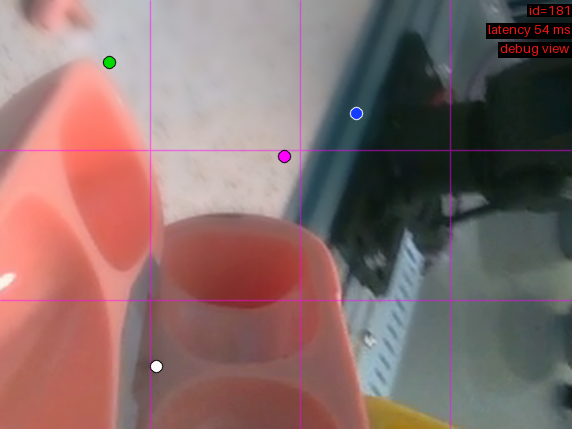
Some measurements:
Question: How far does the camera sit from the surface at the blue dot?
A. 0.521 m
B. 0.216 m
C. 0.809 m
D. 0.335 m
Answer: A

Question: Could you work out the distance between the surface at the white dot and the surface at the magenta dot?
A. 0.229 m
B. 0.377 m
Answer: B

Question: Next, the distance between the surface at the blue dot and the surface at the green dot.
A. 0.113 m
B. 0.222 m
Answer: B

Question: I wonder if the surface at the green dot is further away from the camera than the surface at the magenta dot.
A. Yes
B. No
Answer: B

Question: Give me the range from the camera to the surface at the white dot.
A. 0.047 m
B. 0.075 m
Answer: B

